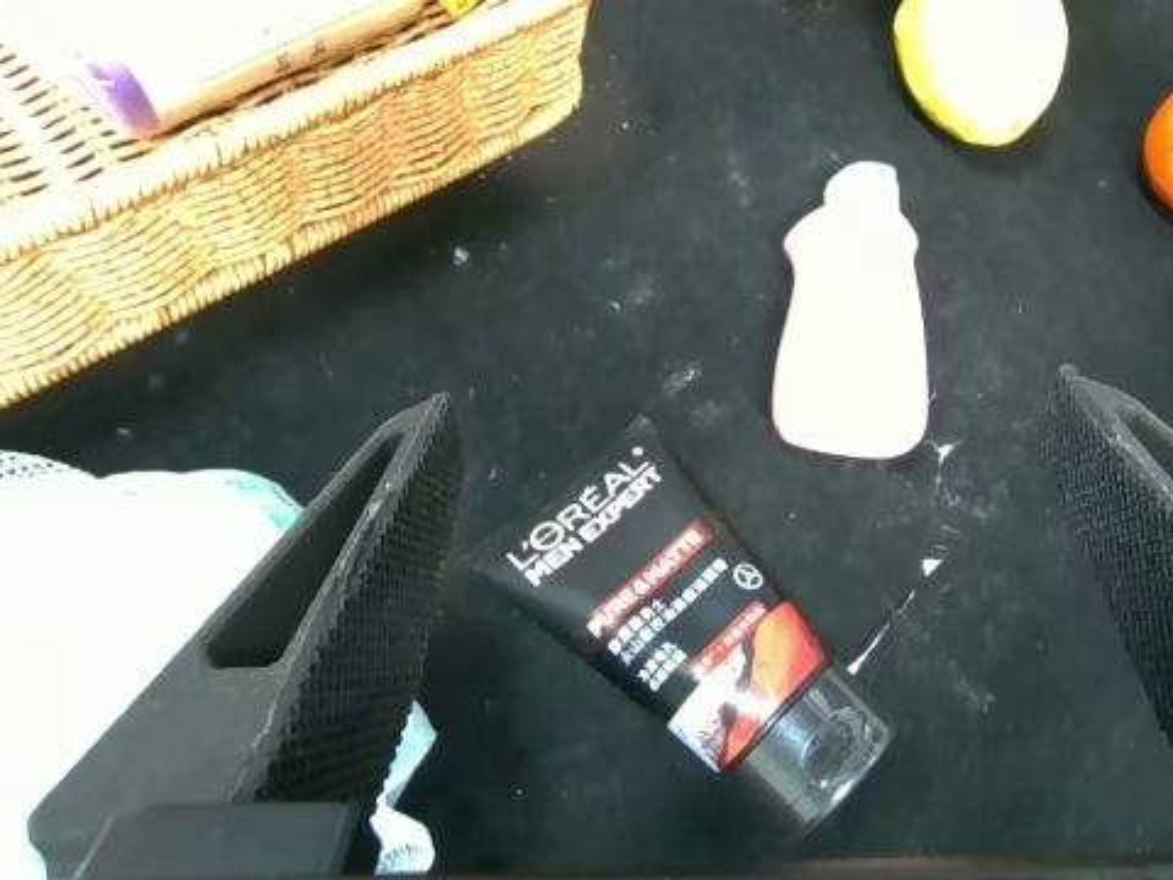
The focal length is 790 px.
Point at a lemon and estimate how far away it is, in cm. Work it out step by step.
Position in the image: (983, 47)
Edges: (902, 73), (1059, 73)
Apparent span = 1059 - 902 = 157 px
True span: about 6.3 cm
Distance = focal length * true span / apparent span = 790 * 6.3 / 157 = 31.7 cm
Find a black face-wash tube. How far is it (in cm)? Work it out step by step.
Position in the image: (624, 565)
Edges: (561, 494), (822, 815)
Apparent span = sqrt((822 - 561)^2 + (815 - 494)^2) = 414 px
True span: about 12.1 cm
Distance = focal length * true span / apparent span = 790 * 12.1 / 414 = 23.1 cm
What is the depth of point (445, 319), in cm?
26.9
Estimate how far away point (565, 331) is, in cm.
27.8
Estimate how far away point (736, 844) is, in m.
0.24
